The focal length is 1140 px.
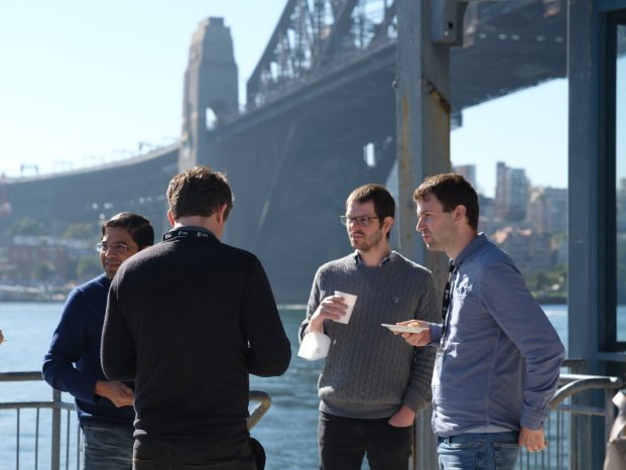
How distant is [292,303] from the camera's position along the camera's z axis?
62.5 metres

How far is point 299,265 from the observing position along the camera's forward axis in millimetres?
61965

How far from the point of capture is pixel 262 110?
51.1m

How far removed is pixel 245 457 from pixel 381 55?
131 feet

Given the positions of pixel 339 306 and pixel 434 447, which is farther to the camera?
pixel 434 447

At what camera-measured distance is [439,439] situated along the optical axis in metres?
3.15

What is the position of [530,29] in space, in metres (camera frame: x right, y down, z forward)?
(7.34, -6.92, 38.49)

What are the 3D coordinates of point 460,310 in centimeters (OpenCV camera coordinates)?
(39, 20, 305)

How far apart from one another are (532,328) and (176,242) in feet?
3.05

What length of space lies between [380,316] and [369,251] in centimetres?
23

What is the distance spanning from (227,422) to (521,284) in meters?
0.86

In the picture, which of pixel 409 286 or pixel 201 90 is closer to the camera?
pixel 409 286

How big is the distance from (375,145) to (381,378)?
162 feet

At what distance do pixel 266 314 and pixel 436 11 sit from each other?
7.44ft

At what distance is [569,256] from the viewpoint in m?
5.81

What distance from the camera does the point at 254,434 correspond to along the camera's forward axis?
100ft

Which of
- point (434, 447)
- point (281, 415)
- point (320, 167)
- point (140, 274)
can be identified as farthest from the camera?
point (320, 167)

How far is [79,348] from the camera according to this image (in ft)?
11.1

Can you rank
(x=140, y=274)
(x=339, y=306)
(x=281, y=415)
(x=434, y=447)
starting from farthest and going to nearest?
1. (x=281, y=415)
2. (x=434, y=447)
3. (x=339, y=306)
4. (x=140, y=274)

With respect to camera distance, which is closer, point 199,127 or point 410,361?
point 410,361

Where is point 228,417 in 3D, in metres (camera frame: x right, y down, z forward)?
(-0.20, 0.43, 2.69)

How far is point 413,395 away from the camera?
3758 mm

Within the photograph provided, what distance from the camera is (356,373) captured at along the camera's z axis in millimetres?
3765
